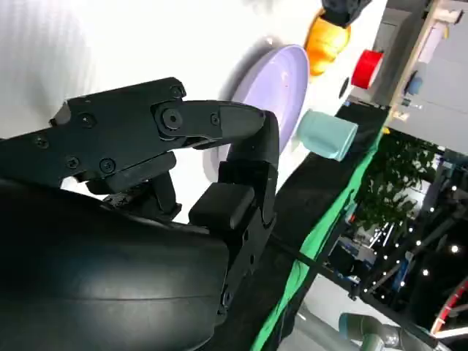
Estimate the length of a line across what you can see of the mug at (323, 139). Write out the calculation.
Real size ≈ 8.0 cm
Edge pixels: (318, 155), (332, 115)
Size in the image = sqrt((332 - 318)^2 + (155 - 115)^2) = 42 px
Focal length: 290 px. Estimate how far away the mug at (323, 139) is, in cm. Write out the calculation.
Distance = focal length * real size / size in the image = 290 * 8.0 / 42 = 55.2 cm
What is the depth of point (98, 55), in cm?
16.3
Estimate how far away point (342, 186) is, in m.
1.013
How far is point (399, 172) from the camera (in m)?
4.107
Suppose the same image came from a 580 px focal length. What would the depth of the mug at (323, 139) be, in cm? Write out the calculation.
Distance = focal length * real size / size in the image = 580 * 8.0 / 42 = 110.5 cm
